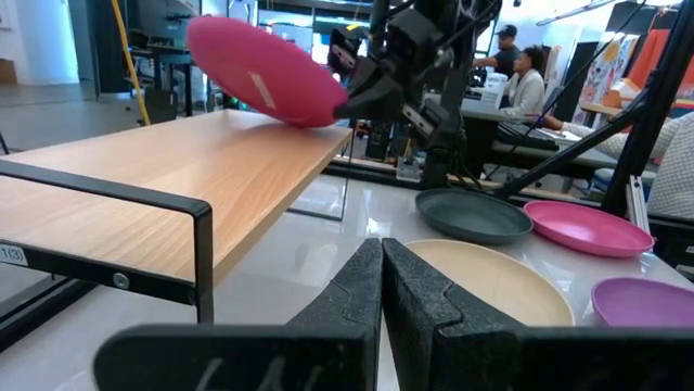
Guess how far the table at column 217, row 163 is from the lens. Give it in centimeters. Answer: 28.2 cm
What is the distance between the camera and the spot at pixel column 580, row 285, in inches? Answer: 18.5 in
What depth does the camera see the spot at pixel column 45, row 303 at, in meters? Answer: 0.310 m
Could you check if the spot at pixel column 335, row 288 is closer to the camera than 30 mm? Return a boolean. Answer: False
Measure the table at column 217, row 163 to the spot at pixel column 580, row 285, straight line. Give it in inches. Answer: 18.9 in
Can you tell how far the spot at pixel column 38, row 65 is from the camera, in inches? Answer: 183.6 in
